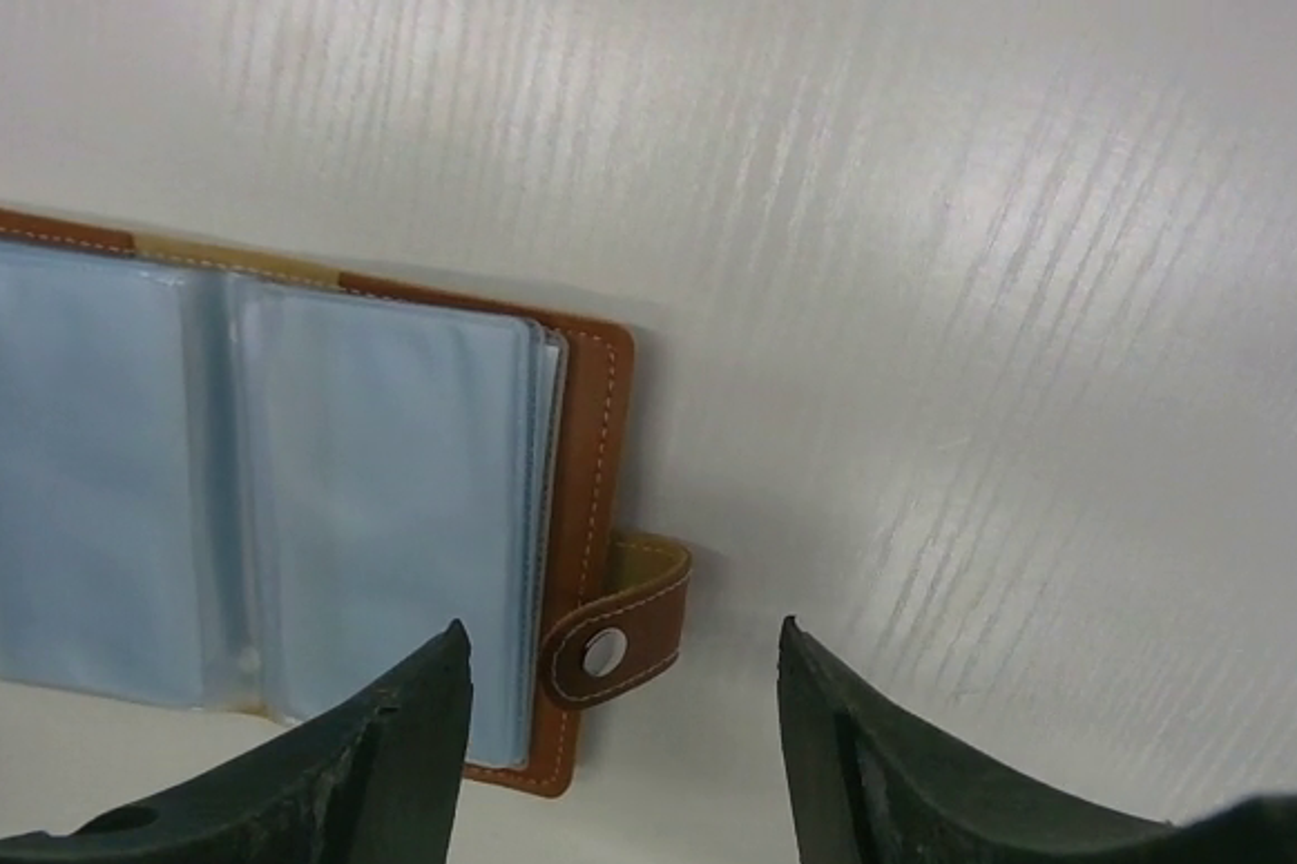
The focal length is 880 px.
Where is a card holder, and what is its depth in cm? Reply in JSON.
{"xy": [233, 474], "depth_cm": 17.5}
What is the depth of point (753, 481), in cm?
17.4
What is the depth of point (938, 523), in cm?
17.3
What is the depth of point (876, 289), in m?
0.161
